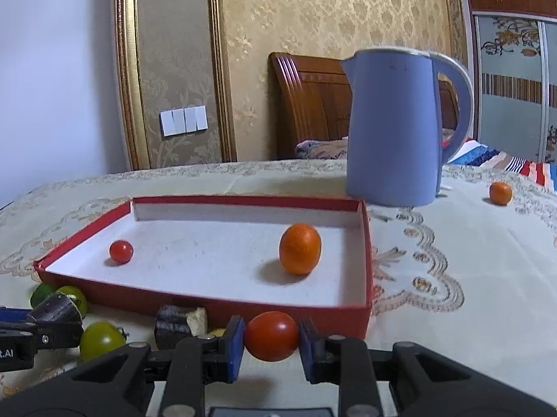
Please compare the red oval tomato near (271, 335) and the tall lilac-blue plastic kettle near (394, 137) and say which is nearer to the camera. Use a full sentence.
Answer: In this photo, of the red oval tomato near (271, 335) and the tall lilac-blue plastic kettle near (394, 137), the one closer to the camera is the red oval tomato.
Please compare the small red cherry tomato near (121, 251) and the orange kumquat-like fruit near (300, 248) and say which is nearer to the camera. Use a full sentence.
Answer: In this photo, of the small red cherry tomato near (121, 251) and the orange kumquat-like fruit near (300, 248), the one closer to the camera is the orange kumquat-like fruit.
Is the orange kumquat-like fruit near (300, 248) small enough across to fit a 0.06 m opening? Write 1 for yes and 0 for no.
Answer: 1
I'm wondering how far the orange kumquat-like fruit near (300, 248) is from the small red cherry tomato near (121, 251). Round it. Reply in plain English.
Answer: Straight-line distance, the small red cherry tomato near (121, 251) to the orange kumquat-like fruit near (300, 248): 0.20 m.
how far is it the small orange fruit near (501, 193) to the tall lilac-blue plastic kettle near (394, 137)
Round it. Use a full sentence.
Answer: Between the small orange fruit near (501, 193) and the tall lilac-blue plastic kettle near (394, 137), the distance is 0.22 m.
